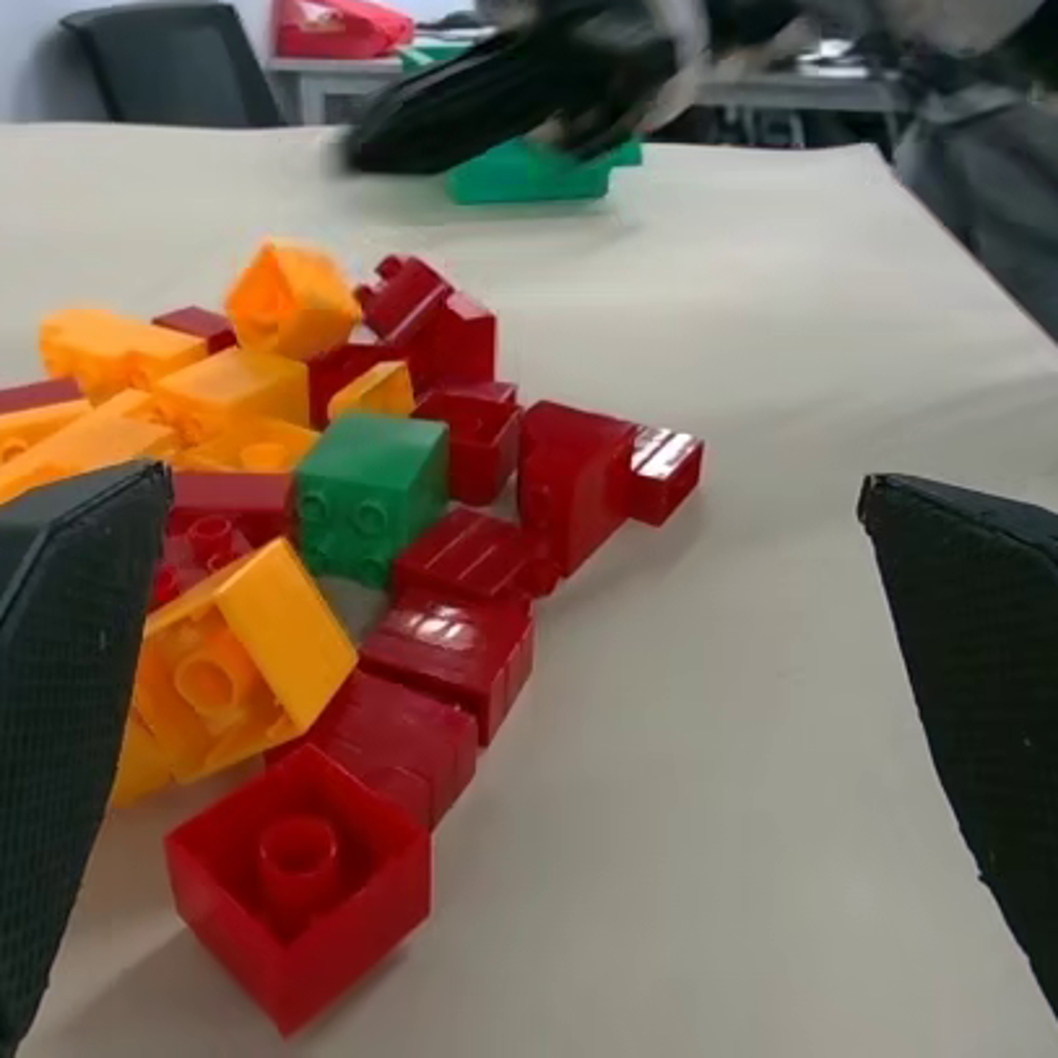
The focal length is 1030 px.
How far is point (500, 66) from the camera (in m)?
0.310
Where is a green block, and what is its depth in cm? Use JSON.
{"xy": [373, 484], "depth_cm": 25.2}
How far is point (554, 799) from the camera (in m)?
0.207
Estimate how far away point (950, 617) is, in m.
0.087
